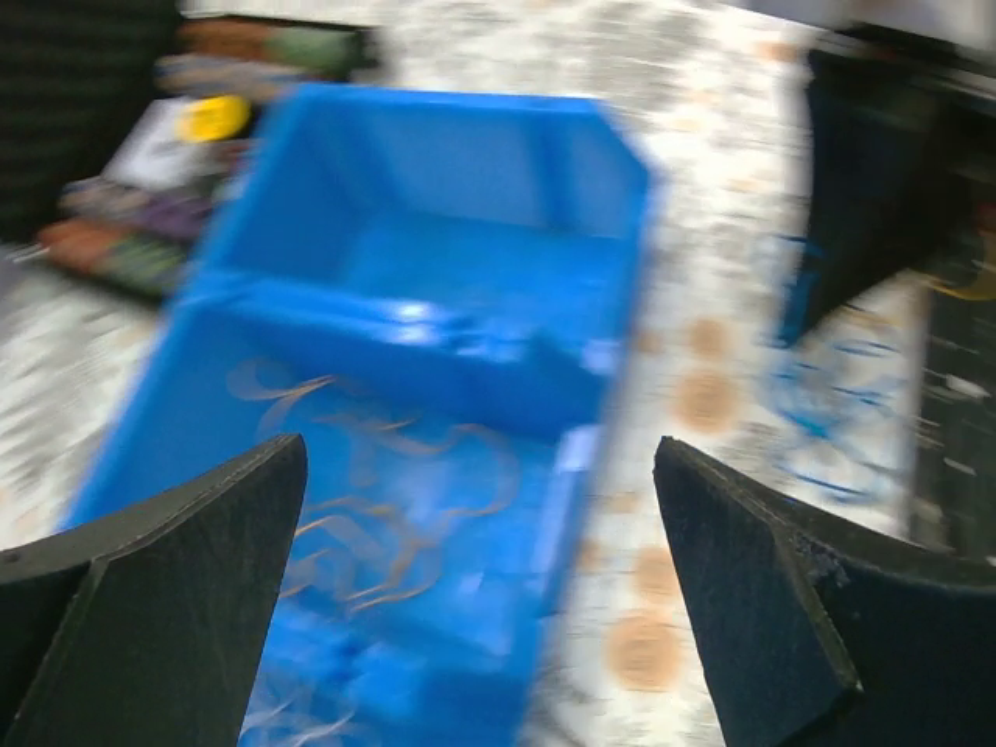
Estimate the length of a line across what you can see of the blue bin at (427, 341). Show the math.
Actual span ~ 24.1 cm
Edges: (156, 352), (590, 471)
Span in pixels = sqrt((590 - 156)**2 + (471 - 352)**2) = 450 px
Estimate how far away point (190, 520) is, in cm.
9.1
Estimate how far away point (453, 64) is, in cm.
53.1
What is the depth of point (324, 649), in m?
0.248
